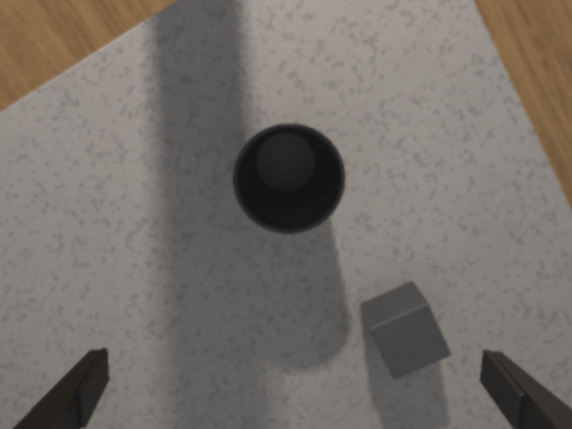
In this image, the depth of the cube seen at (405, 329) is roughly 451 millimeters.
From the look of it, the surface at (354, 64) is 450 millimeters from the camera.
Straight-line distance, the cube seen at (405, 329) to the cup seen at (289, 179): 153 millimeters.
From where the picture was taken, the surface at (331, 254) is about 488 millimeters away.
The z-distance from the camera to the cup seen at (289, 179) is 467 millimeters.
The depth at the surface at (469, 295) is 500 millimeters.
